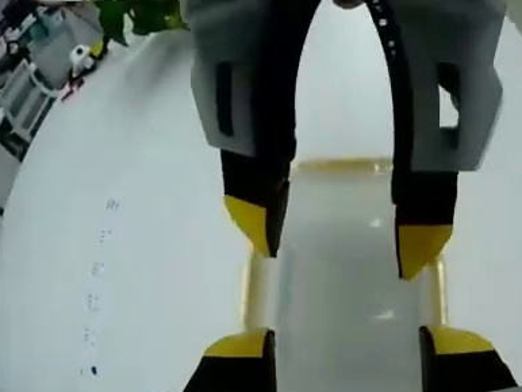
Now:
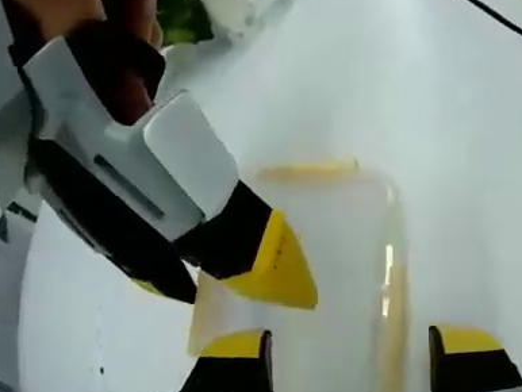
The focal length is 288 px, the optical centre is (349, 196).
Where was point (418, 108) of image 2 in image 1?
hidden
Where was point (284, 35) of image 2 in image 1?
hidden
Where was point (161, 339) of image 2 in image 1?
[168, 333]
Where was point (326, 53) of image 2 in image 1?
[330, 54]
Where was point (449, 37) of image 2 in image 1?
hidden
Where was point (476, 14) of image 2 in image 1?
hidden
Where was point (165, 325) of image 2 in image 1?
[172, 316]
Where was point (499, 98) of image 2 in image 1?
hidden
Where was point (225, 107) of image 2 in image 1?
hidden
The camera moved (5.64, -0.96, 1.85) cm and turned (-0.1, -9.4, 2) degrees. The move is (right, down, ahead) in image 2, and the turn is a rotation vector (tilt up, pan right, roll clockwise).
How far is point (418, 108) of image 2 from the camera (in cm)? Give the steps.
Match in image 1: hidden, so can't triangulate
Estimated depth ~ 26.1 cm
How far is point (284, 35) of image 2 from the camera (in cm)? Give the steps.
Match in image 1: hidden, so can't triangulate
Estimated depth ~ 39.1 cm
